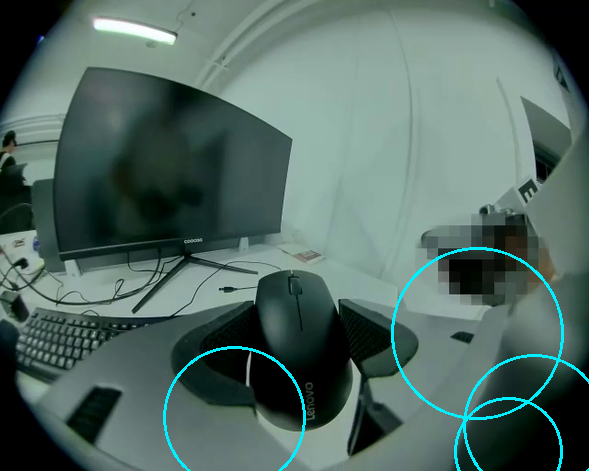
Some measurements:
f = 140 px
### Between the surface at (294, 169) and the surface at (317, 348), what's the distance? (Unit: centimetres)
82 centimetres

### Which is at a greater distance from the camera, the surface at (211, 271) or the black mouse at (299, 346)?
the surface at (211, 271)

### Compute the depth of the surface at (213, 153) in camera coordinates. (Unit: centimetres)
26 centimetres

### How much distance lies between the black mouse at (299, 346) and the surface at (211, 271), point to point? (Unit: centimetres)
37 centimetres

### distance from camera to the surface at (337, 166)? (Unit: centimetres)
61 centimetres

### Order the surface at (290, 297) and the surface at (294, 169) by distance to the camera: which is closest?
the surface at (290, 297)

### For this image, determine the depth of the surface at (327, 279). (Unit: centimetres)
47 centimetres

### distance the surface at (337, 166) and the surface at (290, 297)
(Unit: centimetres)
67 centimetres

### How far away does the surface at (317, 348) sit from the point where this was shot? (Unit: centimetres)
7 centimetres

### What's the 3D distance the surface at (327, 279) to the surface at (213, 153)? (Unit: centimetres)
49 centimetres

